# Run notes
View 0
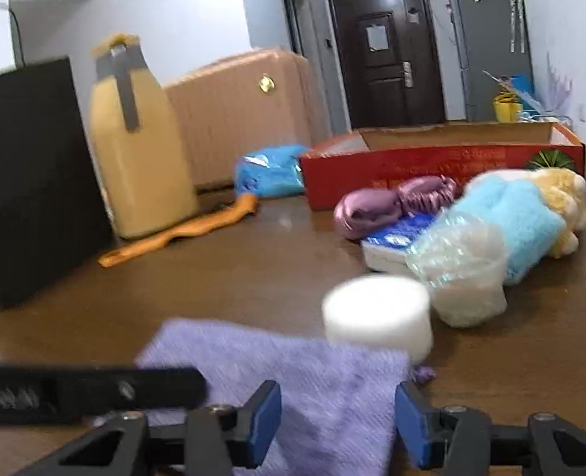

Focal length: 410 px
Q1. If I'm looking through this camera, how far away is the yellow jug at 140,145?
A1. 559 mm

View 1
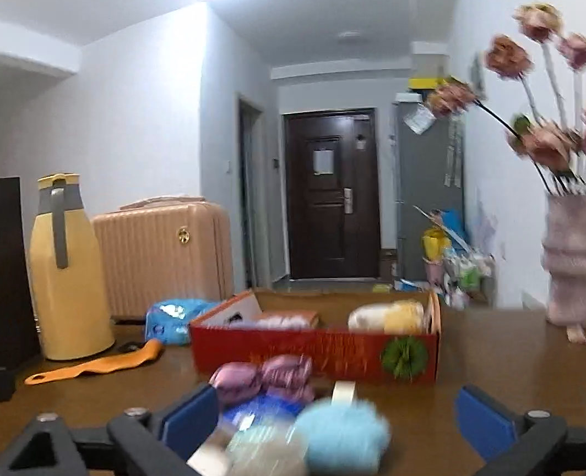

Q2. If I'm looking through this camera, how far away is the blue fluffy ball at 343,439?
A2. 292 mm

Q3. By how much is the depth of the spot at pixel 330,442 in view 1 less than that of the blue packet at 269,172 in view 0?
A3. 324 mm

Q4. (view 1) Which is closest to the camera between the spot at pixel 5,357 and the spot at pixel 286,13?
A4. the spot at pixel 5,357

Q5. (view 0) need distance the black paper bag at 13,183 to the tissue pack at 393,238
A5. 513 mm

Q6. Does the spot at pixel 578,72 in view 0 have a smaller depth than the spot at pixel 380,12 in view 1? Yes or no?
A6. yes

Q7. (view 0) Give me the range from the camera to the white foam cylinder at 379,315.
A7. 200 mm

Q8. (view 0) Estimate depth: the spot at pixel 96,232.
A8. 624 mm

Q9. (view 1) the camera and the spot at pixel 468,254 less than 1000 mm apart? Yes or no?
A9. no

